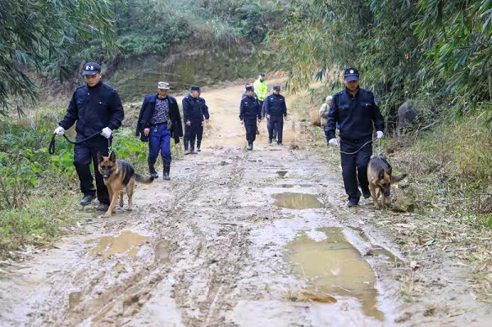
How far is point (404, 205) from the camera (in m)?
6.992
